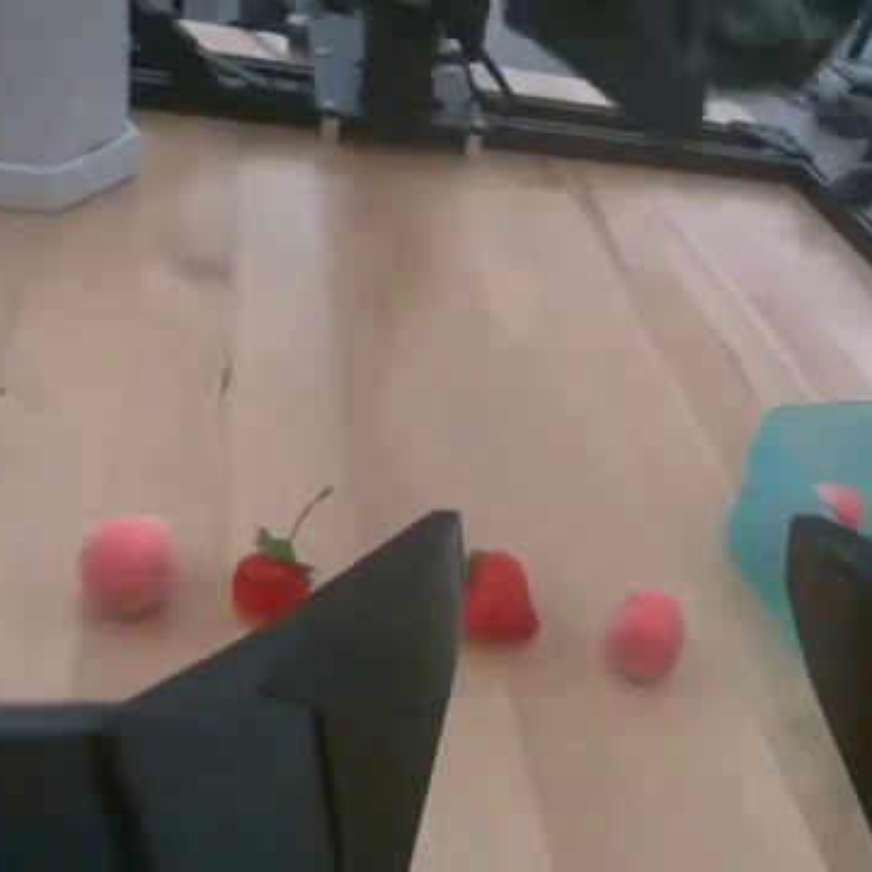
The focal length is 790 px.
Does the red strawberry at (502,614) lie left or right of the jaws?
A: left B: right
A

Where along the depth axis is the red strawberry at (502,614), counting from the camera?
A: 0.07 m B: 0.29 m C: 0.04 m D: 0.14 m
B

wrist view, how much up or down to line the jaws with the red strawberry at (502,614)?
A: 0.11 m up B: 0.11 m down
B

